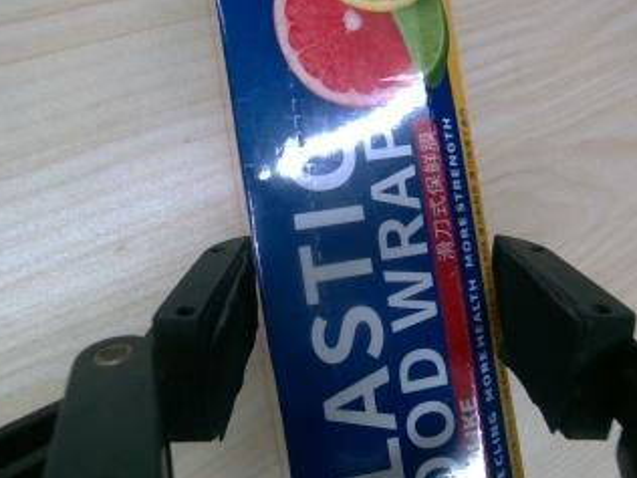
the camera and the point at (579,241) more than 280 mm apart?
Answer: no
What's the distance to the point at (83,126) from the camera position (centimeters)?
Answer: about 12.6 cm
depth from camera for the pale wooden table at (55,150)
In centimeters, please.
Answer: about 12.4 cm
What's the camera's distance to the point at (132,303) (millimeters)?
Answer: about 127 mm
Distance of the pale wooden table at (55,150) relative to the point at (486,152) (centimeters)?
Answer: about 13.6 cm
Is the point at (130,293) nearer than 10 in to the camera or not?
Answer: yes
